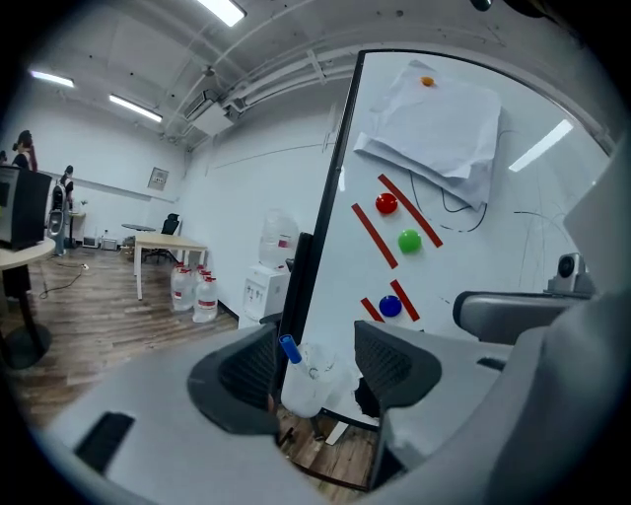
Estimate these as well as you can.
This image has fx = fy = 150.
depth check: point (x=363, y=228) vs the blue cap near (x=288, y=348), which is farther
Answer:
It would be point (x=363, y=228).
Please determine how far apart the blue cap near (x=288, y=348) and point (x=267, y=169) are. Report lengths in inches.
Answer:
Roughly 74.2in in a straight line.
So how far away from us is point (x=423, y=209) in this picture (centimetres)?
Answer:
17.3cm.
